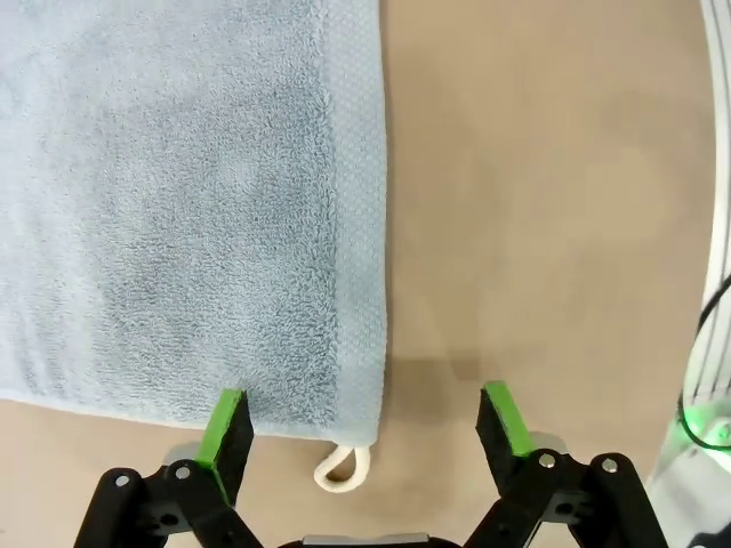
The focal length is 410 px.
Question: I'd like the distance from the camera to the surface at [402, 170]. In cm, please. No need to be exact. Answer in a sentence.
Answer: Along the camera's viewing axis, the surface at [402, 170] is 13 centimeters out.

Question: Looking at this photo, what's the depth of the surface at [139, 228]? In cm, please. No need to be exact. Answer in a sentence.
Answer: The surface at [139, 228] appears at a camera distance of 14 centimeters.

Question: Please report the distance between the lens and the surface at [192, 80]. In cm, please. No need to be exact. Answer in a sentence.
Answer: The surface at [192, 80] appears at a camera distance of 12 centimeters.

